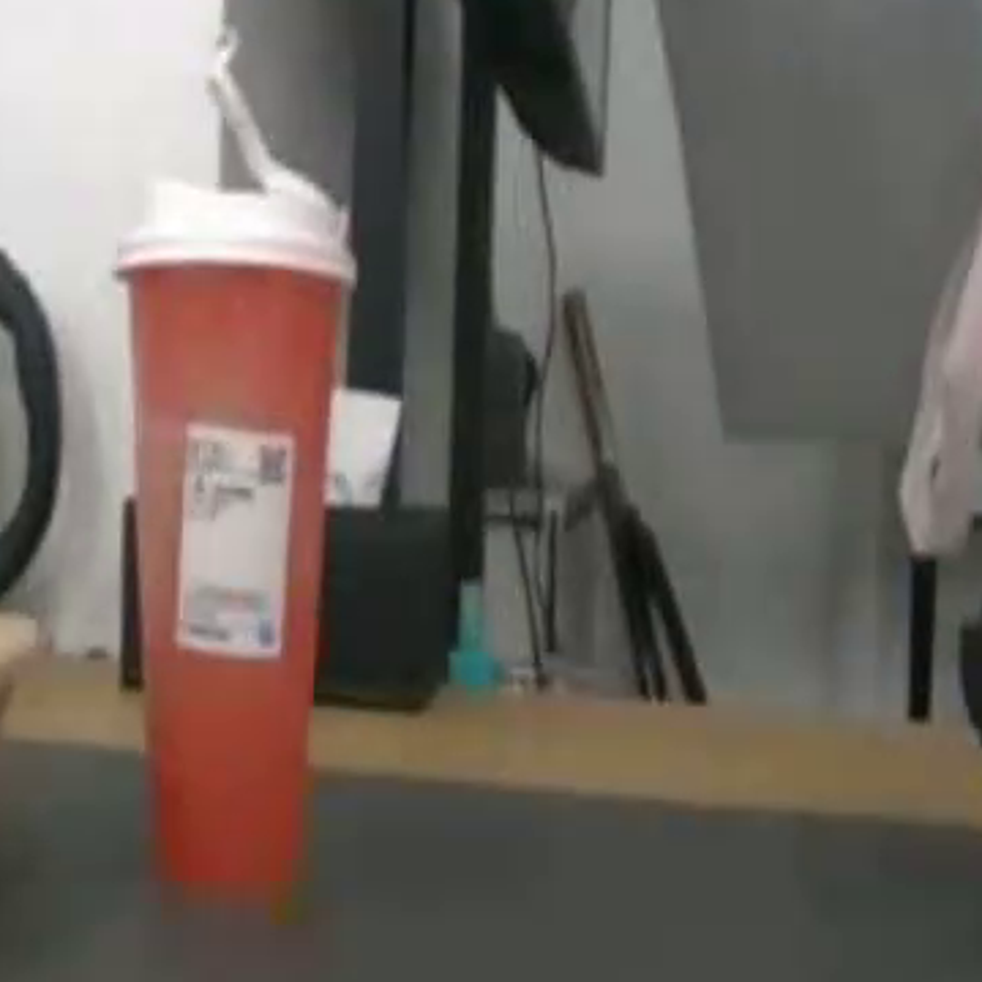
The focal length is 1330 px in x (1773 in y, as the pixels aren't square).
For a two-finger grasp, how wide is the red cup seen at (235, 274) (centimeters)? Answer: About 6.7 cm
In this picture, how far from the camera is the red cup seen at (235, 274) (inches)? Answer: About 17.9 in
